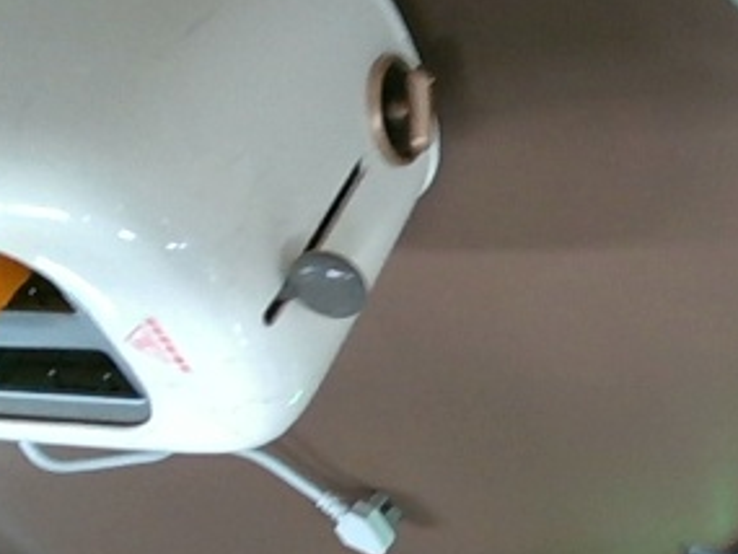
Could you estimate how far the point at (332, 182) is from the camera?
The depth is 33.8 cm.
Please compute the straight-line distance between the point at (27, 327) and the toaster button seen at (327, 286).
Around 10.8 cm.
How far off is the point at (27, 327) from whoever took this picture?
It's 34.5 cm away.
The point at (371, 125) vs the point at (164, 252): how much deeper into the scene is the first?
About 7.0 cm further away.
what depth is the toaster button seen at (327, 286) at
About 30.5 cm.
